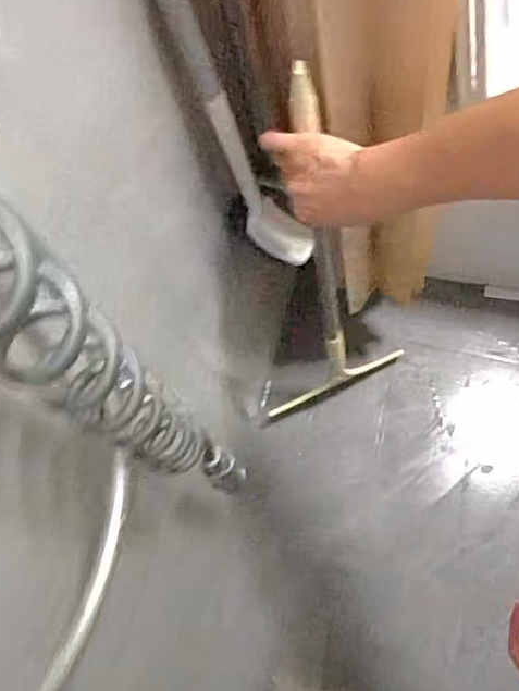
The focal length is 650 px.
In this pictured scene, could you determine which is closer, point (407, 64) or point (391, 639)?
point (407, 64)

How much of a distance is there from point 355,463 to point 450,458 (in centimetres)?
16.6

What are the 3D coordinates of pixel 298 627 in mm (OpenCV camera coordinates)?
(70, 454, 1021)

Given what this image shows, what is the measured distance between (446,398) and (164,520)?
0.505 m

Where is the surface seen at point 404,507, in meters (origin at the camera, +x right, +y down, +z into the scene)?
(0.254, 0.283, 1.077)

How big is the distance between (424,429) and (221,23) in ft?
2.323

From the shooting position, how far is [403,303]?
113.2 centimetres

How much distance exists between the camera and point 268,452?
109.0 centimetres

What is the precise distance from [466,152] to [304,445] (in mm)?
741

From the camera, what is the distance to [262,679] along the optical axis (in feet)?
3.248

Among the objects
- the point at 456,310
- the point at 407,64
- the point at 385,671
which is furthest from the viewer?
the point at 456,310

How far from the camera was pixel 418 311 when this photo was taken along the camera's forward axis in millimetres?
1131

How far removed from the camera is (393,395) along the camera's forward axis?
110.3 centimetres

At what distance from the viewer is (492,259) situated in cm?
110.6

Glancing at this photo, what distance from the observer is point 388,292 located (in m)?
1.136

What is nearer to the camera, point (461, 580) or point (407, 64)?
point (407, 64)

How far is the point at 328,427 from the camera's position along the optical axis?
3.600 feet

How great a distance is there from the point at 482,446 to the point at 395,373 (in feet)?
0.648

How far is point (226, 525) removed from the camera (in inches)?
41.45

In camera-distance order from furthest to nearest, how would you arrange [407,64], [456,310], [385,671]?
[456,310]
[385,671]
[407,64]

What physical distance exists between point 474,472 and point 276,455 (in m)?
0.342

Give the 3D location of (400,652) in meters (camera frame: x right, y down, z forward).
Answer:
(0.232, 0.498, 0.997)

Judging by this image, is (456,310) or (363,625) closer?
(363,625)
